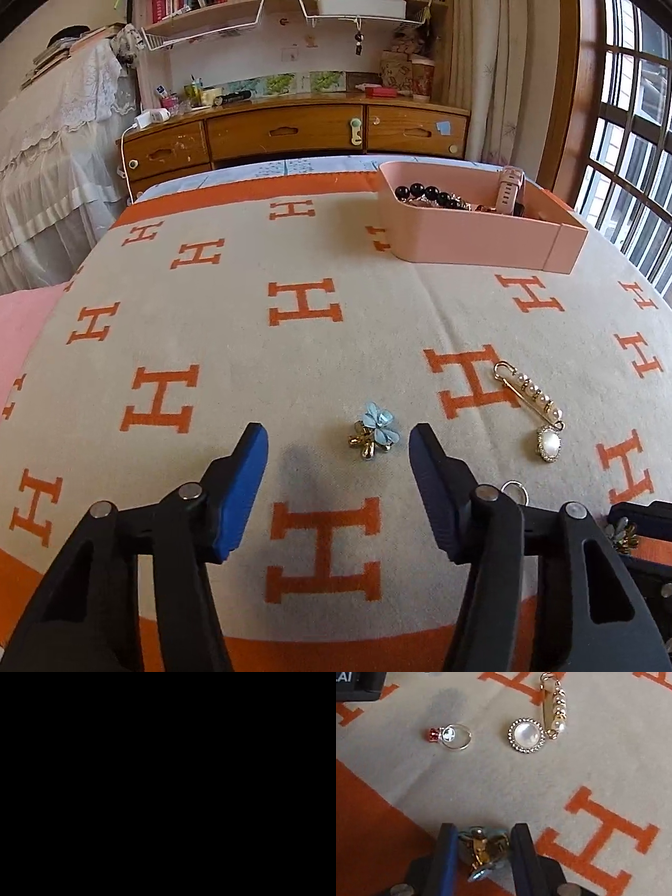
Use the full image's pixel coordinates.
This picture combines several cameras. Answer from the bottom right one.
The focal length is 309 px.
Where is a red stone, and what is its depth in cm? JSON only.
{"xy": [451, 735], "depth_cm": 16.3}
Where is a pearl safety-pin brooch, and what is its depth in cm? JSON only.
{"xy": [550, 705], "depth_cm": 17.5}
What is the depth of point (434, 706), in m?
0.180
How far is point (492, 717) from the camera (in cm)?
17.3
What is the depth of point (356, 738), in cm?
16.7
